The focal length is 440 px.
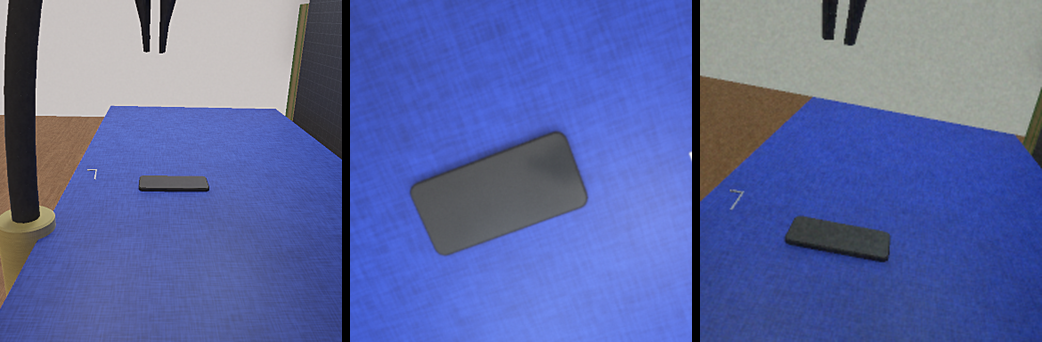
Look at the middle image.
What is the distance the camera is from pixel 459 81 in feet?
1.22

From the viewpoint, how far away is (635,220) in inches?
14.56

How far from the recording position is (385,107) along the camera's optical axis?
1.254ft

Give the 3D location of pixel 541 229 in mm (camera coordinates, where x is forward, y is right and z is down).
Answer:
(381, 19, 51)

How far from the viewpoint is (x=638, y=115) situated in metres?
0.36

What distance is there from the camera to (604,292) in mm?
383

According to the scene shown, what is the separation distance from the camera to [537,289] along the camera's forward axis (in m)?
0.39

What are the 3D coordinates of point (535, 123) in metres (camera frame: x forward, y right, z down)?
(0.369, 0.013, -0.039)

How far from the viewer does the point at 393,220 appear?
0.40 metres

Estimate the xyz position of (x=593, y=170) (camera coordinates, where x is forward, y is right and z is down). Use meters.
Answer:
(0.368, 0.062, 0.000)

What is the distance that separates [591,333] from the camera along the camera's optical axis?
390mm

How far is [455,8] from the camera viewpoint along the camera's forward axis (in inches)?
14.32
